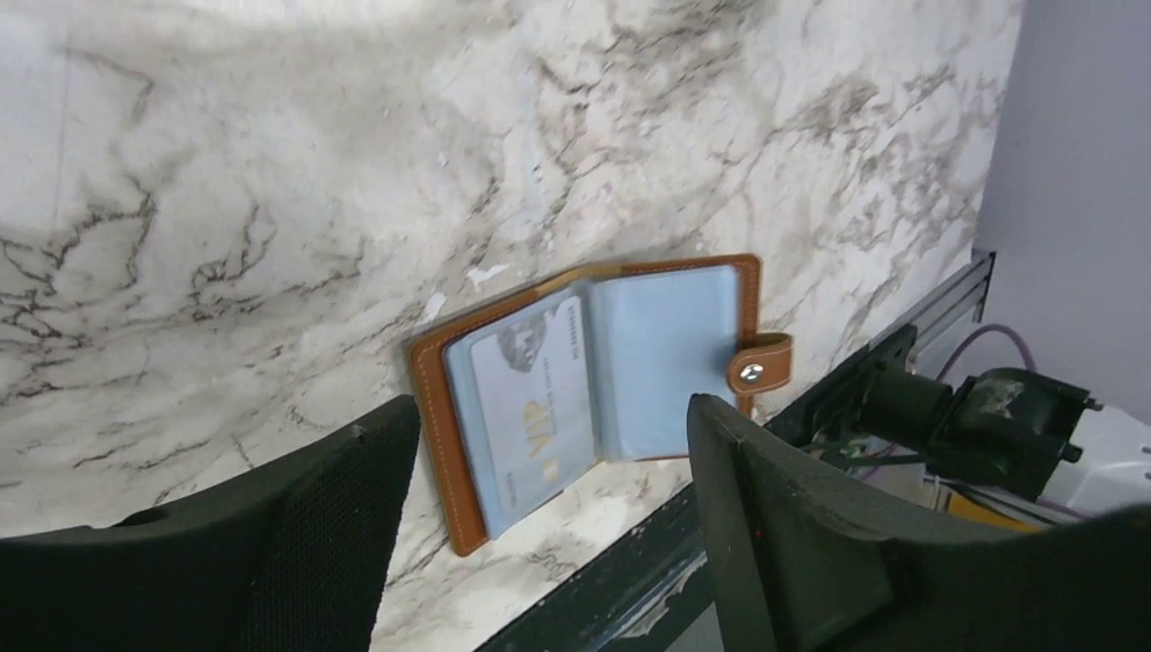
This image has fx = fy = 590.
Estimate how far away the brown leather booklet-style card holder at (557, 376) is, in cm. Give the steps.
Physical size ≈ 14.7 cm
Edges: (428, 451), (758, 300)
Apparent size = sqrt((758 - 428)^2 + (451 - 300)^2) = 363 px
Depth = focal length * physical size / apparent size = 590 * 14.7 / 363 = 23.9 cm
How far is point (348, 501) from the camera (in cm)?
10.3
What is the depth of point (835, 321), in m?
0.45
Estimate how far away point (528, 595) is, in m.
0.29
